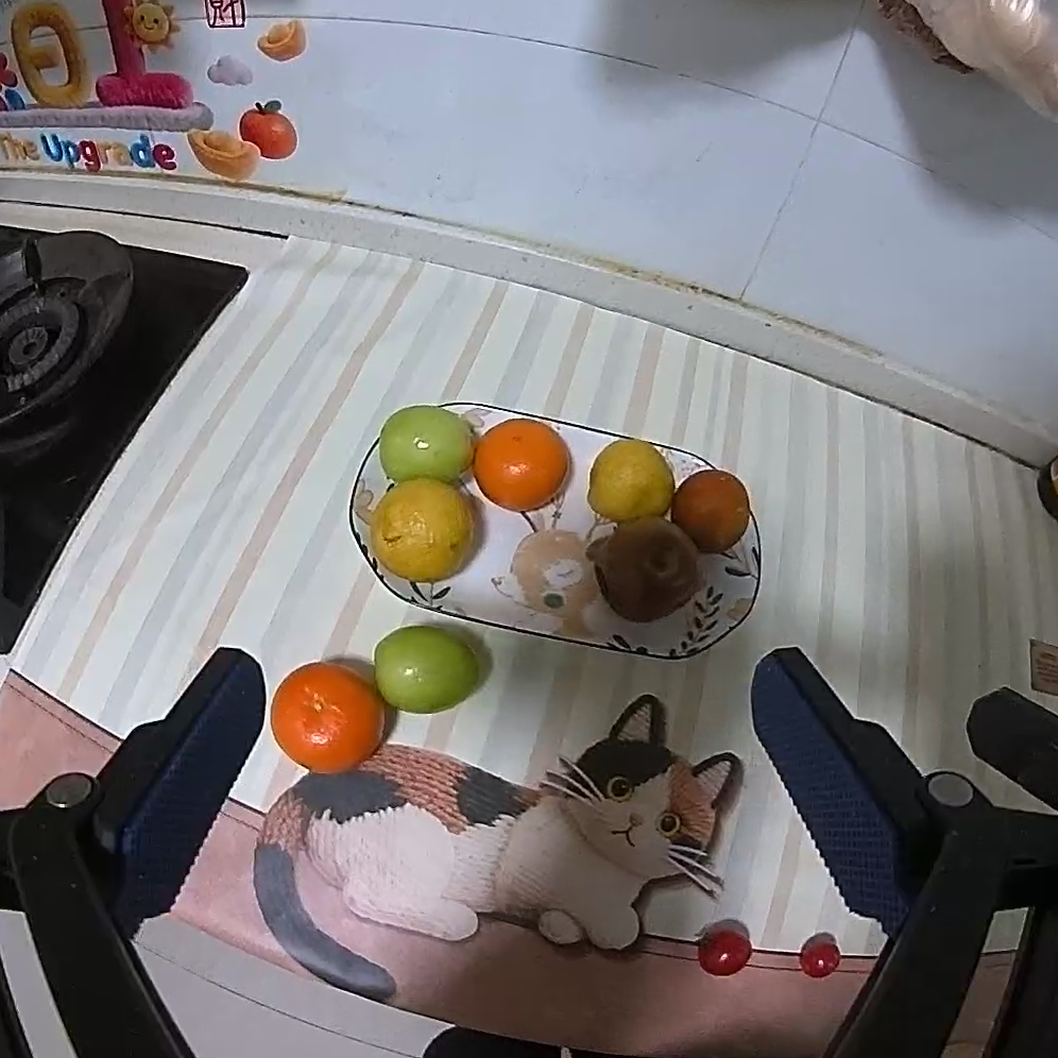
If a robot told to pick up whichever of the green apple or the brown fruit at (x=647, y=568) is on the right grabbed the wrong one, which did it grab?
the green apple
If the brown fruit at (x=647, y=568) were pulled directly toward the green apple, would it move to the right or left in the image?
left
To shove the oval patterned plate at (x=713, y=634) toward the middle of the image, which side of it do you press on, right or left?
right
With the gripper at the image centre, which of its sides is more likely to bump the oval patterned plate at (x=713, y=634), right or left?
right
